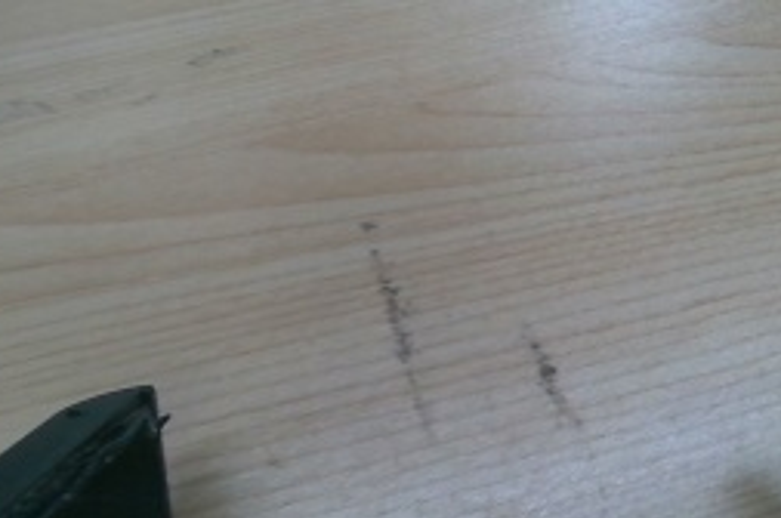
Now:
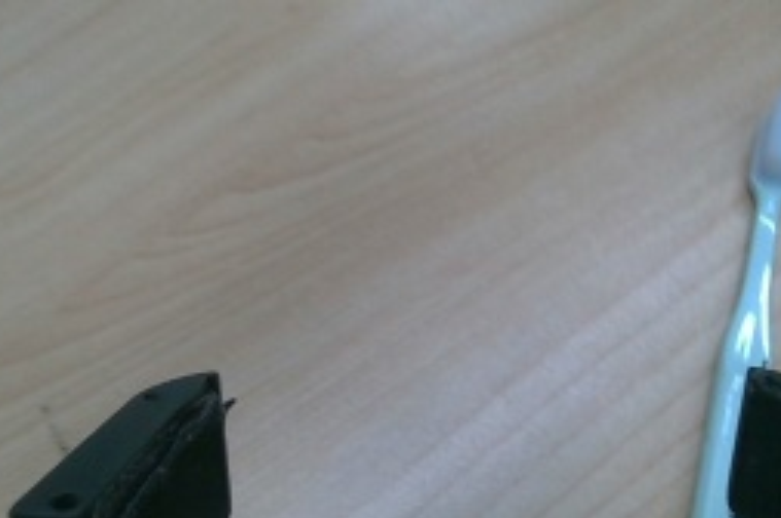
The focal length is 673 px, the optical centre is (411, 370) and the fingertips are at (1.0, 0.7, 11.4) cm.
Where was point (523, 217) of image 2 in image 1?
out of view
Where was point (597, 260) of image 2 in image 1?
out of view
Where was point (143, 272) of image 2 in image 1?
[547, 96]
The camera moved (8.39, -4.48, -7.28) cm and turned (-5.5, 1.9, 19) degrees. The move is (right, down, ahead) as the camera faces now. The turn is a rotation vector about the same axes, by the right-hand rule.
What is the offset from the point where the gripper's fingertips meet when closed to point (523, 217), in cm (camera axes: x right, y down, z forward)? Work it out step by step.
Same point in image 1: out of view, so can't triangulate
Estimated depth ≈ 19.4 cm
Right of the camera = (x - centre x) · depth / focal length = (523 - 411) · 19.4 / 673 = 3.2 cm
Down from the camera = (y - centre y) · depth / focal length = (217 - 370) · 19.4 / 673 = -4.4 cm
Offset = (right, down, depth) - fingertips = (3.2, -4.4, 19.4) - (1.0, 0.7, 11.4) = (2.2, -5.1, 8.0) cm
If I closed now, would that point be between the fingertips? no
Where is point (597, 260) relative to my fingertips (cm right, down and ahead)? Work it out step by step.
Same point in image 1: out of view, so can't triangulate
Estimated depth ≈ 18.7 cm
Right of the camera = (x - centre x) · depth / focal length = (597 - 411) · 18.7 / 673 = 5.2 cm
Down from the camera = (y - centre y) · depth / focal length = (260 - 370) · 18.7 / 673 = -3.1 cm
Offset = (right, down, depth) - fingertips = (5.2, -3.1, 18.7) - (1.0, 0.7, 11.4) = (4.2, -3.8, 7.3) cm
If I closed now, would that point be between the fingertips? no
